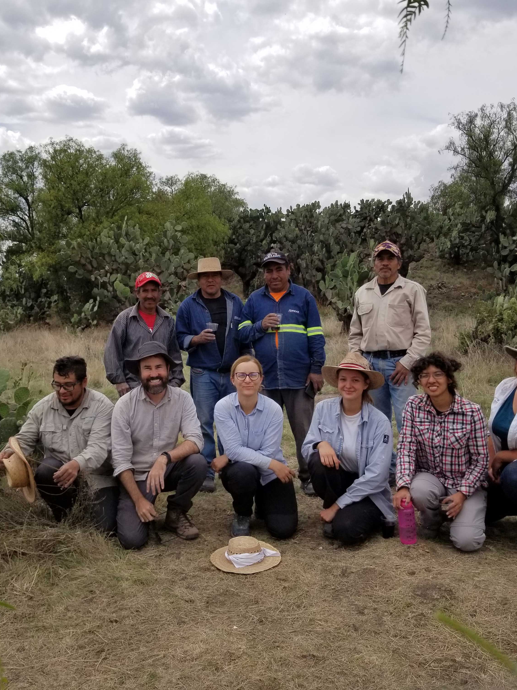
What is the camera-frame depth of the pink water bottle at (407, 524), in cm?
419.5
